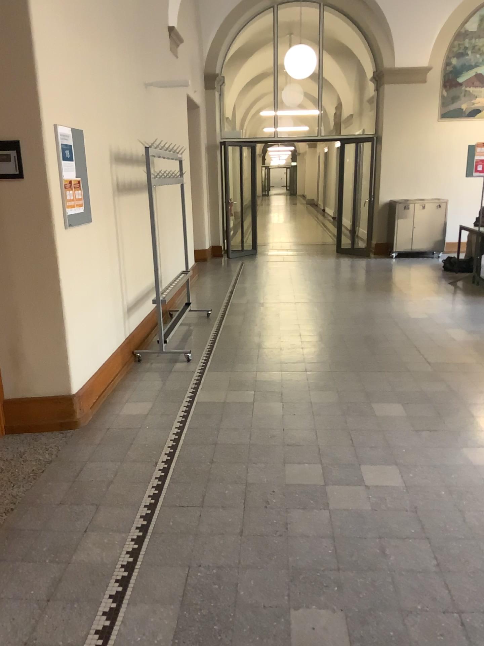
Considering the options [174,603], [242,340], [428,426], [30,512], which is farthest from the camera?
[242,340]

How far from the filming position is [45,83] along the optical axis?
2.94 m

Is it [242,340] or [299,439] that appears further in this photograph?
[242,340]

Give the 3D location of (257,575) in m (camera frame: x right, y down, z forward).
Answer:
(0.06, 1.02, 2.10)

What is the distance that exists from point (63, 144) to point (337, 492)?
8.16ft

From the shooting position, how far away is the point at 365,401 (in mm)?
3670

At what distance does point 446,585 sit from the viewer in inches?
79.4

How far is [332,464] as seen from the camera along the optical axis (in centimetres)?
289

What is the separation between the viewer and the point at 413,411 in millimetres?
3484

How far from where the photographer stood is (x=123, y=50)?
4.53 meters

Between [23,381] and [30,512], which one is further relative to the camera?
[23,381]

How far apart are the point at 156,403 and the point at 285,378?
1.01 meters

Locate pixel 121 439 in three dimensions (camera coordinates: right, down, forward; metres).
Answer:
(-0.72, 0.74, 3.21)

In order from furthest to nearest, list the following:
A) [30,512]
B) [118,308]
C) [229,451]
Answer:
[118,308] > [229,451] > [30,512]

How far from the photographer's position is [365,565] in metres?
2.13

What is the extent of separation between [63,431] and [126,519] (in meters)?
1.08

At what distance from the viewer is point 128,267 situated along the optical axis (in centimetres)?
480

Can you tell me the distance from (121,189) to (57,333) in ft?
5.97

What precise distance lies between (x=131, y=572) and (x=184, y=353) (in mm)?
2633

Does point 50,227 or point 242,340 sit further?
point 242,340

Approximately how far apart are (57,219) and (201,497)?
1.78 meters

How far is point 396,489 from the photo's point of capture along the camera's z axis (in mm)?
2629

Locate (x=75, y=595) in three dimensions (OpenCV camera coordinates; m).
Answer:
(-0.62, 1.05, 2.01)
